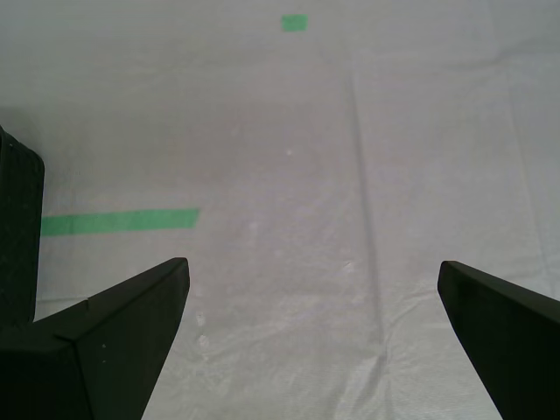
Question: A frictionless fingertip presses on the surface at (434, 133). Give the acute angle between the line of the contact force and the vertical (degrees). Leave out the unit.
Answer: 0

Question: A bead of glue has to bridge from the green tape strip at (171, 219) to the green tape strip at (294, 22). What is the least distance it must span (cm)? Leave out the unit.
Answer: 22

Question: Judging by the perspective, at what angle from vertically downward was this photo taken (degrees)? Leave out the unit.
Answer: 12

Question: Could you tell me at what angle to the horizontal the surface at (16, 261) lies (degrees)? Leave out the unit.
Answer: 86

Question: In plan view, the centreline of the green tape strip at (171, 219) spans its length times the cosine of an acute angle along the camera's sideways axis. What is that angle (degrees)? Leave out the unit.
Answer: 4

